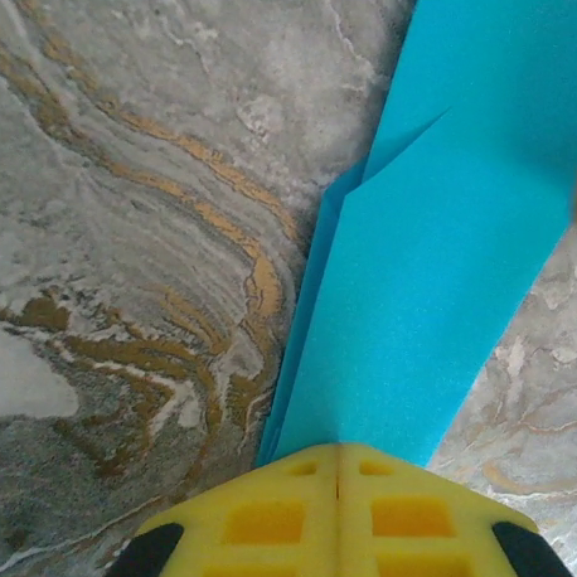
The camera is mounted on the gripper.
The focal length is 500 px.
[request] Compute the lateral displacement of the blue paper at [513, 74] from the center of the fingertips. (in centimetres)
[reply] 3.4 to the right
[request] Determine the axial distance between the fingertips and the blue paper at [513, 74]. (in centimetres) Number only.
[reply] 3.4
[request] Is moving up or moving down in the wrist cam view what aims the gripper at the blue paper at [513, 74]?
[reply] up
